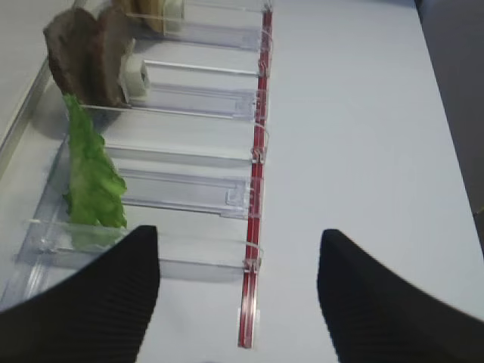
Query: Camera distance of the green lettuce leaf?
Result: ~262 mm
